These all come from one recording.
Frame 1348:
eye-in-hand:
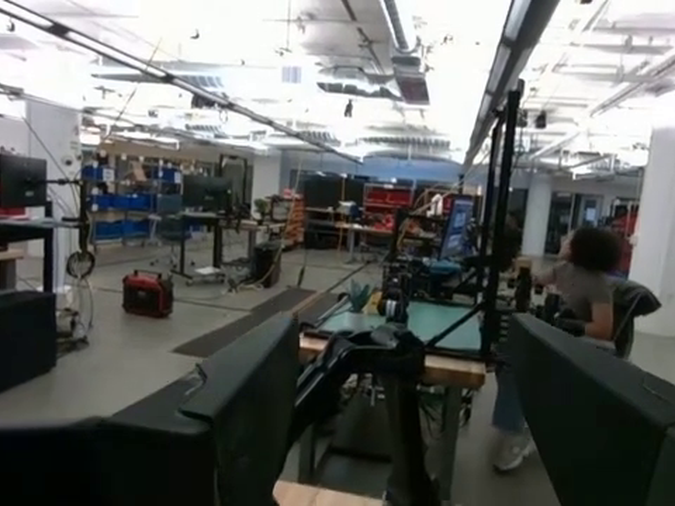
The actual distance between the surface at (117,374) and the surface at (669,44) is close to 516 cm.
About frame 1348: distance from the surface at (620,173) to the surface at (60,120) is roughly 596 cm
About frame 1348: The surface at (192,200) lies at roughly 576 cm from the camera.
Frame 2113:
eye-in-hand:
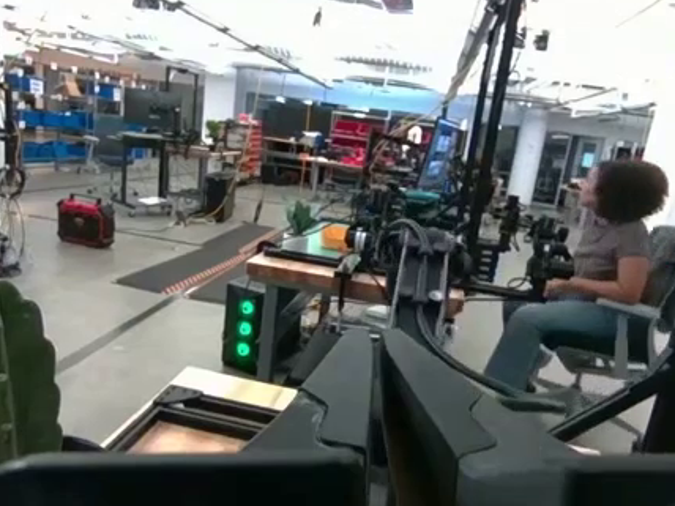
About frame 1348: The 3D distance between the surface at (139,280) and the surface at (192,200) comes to 157 cm.
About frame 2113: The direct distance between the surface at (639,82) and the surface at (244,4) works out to 400 cm.
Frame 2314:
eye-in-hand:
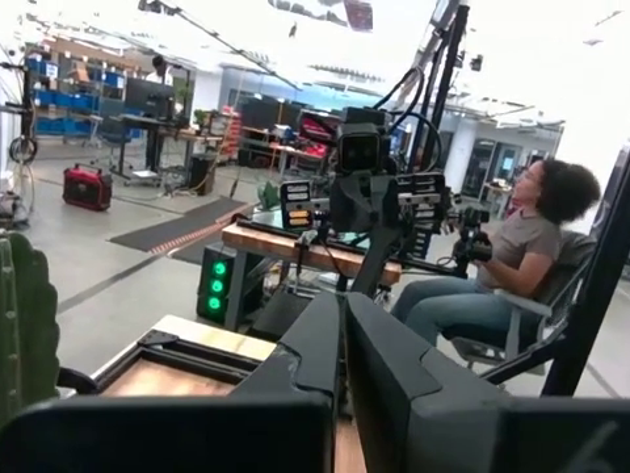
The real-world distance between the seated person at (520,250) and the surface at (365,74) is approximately 411 cm.
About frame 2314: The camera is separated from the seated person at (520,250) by 167 cm.
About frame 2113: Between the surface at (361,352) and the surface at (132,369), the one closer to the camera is the surface at (361,352).
